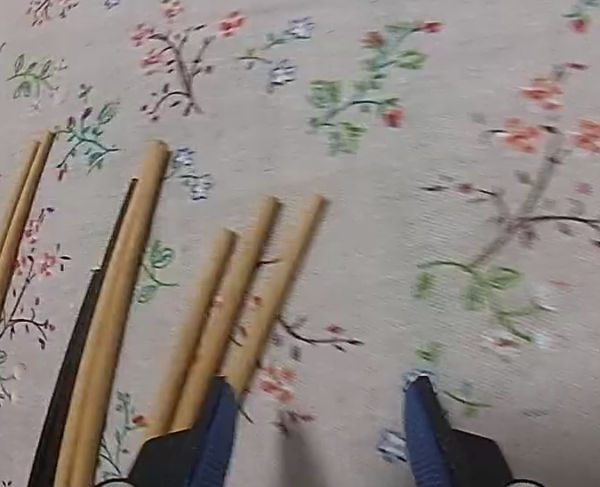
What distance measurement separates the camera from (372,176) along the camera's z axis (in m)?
0.159

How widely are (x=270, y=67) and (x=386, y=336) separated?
9.7 centimetres

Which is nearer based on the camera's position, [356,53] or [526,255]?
[526,255]

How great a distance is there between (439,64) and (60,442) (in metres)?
0.190

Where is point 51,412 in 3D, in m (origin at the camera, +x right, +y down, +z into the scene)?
(-0.097, 0.065, 0.190)

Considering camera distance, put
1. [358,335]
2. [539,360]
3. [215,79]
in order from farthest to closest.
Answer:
1. [215,79]
2. [358,335]
3. [539,360]

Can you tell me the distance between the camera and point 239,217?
17.4 cm

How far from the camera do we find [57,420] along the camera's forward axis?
188 mm

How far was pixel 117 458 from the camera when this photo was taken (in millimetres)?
176

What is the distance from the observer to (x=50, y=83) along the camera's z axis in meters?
0.226

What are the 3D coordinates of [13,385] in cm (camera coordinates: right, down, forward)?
(-12.1, 5.9, 20.3)

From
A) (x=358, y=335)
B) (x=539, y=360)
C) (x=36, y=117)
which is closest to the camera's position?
(x=539, y=360)

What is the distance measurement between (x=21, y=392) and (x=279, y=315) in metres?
0.123

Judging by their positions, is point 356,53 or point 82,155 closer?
point 356,53

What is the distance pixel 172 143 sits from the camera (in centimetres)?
19.1

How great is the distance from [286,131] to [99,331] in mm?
94

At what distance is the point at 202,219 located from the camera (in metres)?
0.179

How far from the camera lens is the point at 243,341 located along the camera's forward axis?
164 millimetres

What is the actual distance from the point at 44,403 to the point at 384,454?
135mm

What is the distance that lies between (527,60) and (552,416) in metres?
0.101

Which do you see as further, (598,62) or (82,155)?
(82,155)

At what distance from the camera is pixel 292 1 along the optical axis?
7.18 inches

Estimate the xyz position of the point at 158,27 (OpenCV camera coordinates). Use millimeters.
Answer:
(-58, -87, 205)
